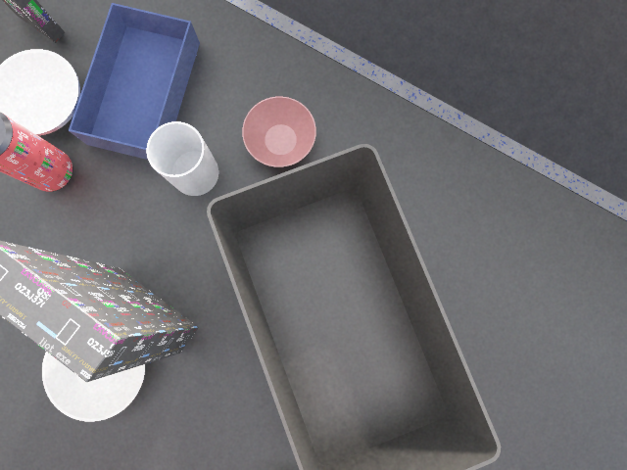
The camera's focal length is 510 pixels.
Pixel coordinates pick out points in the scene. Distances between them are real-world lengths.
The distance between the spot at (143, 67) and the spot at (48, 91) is 12.0 centimeters.
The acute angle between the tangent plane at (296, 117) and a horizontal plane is 49 degrees.
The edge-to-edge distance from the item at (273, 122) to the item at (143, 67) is 8.9 centimeters.
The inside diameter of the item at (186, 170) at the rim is 5.6 centimeters.
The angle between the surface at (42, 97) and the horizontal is 0 degrees.
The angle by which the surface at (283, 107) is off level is 53 degrees.
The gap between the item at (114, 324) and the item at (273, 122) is 19.6 centimeters.
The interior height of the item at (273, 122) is 2.9 centimeters.
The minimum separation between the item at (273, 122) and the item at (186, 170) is 4.0 centimeters.
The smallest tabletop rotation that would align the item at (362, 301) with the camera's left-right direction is 69 degrees.
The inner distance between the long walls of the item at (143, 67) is 9.4 centimeters.
